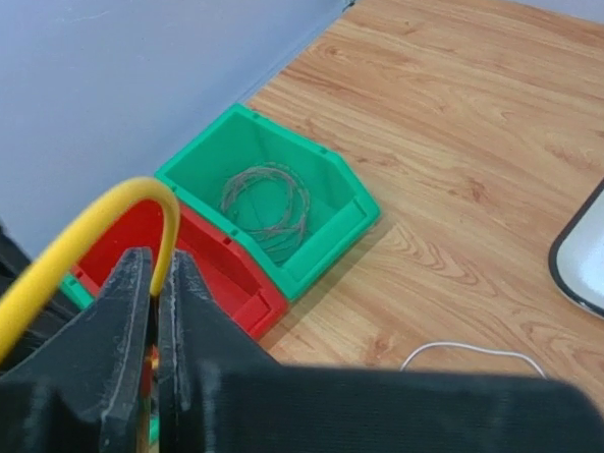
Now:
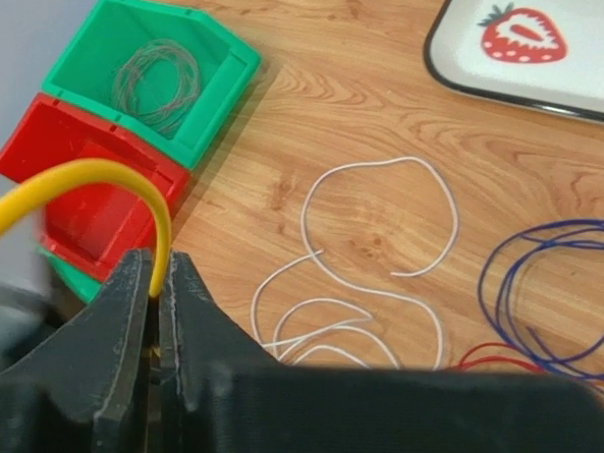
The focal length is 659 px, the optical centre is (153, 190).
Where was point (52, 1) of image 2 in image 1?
[168, 92]
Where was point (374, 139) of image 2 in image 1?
[482, 325]
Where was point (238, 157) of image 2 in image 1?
[336, 301]
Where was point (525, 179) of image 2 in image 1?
out of view
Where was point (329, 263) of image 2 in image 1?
hidden
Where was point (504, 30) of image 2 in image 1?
out of view
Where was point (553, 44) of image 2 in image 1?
out of view
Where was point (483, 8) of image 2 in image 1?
out of view
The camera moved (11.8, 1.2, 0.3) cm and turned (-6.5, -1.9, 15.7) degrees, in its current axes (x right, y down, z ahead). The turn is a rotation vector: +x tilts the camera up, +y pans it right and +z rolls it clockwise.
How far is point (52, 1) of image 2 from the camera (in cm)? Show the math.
In image 1: (168, 92)
Lens distortion: small
Corrected for the turn = (168, 92) rotated by (6.5, 1.9, -15.7) degrees = (152, 11)
Disparity in x = 152 − 52 = 100 px
Pixels from centre = 152 − 153 = -1 px
Depth = (focal length × move right − pixels from centre × move ahead) ÷ disparity = (659 × 11.8 − (-1) × 0.3) ÷ 100 = (7776.2 − (-0.3)) ÷ 100 = 7776.5 ÷ 100 = 77.8 cm
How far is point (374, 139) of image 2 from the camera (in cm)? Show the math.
In image 1: (482, 325)
Lens distortion: small
Corrected for the turn = (482, 325) rotated by (6.5, 1.9, -15.7) degrees = (521, 154)
Disparity in x = 521 − 374 = 147 px
Pixels from centre = 521 − 153 = 368 px
Depth = (focal length × move right − pixels from centre × move ahead) ÷ disparity = (659 × 11.8 − 368 × 0.3) ÷ 147 = (7776.2 − 110.4) ÷ 147 = 7665.8 ÷ 147 = 52.1 cm
